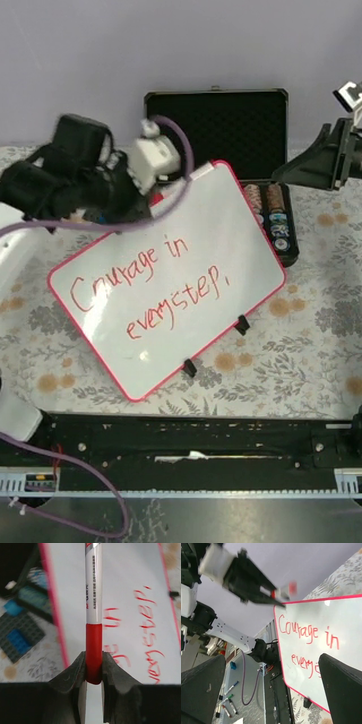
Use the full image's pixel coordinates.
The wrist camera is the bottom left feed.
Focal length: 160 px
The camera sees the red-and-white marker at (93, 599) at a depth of 4.1 inches.
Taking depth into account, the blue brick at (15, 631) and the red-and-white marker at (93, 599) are 15.8 inches apart.
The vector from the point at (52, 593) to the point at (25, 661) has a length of 12.5 inches.
